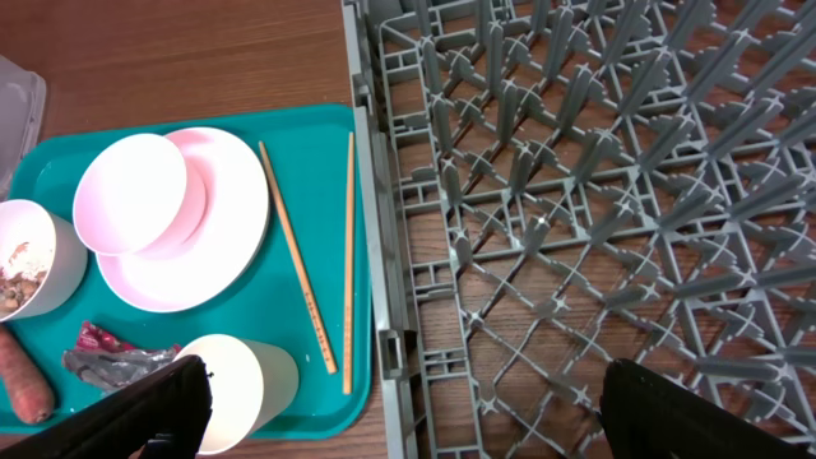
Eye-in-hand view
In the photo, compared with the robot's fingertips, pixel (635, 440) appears lower.
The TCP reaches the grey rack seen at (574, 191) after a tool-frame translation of 14.2 cm to the right, 4.6 cm down and 25.9 cm forward.
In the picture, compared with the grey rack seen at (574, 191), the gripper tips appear lower.
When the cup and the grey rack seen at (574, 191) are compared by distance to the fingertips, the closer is the cup.
